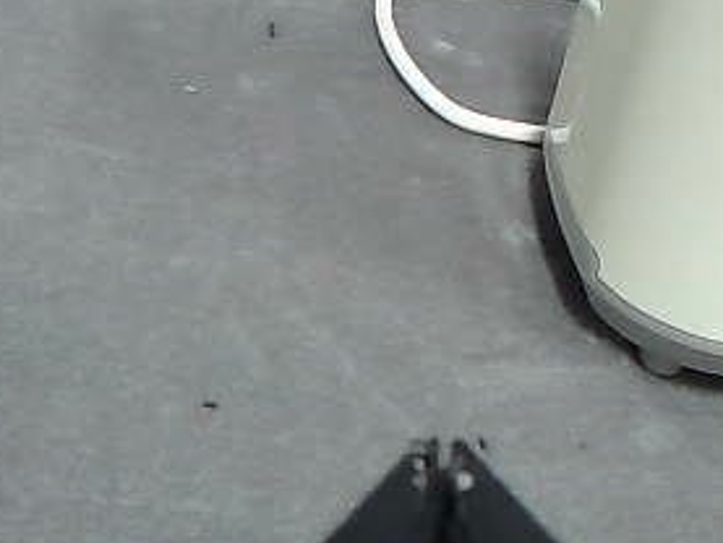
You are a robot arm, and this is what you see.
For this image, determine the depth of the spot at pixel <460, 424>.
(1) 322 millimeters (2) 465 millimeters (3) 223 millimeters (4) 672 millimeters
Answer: 1
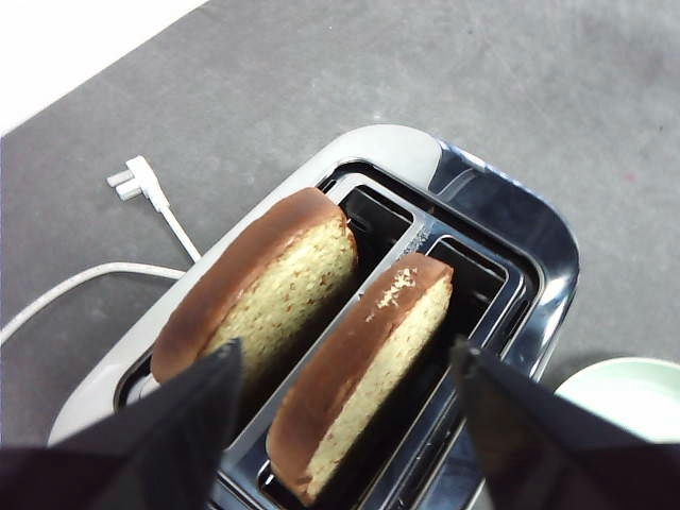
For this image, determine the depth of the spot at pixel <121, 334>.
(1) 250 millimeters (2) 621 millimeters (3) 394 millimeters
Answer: 3
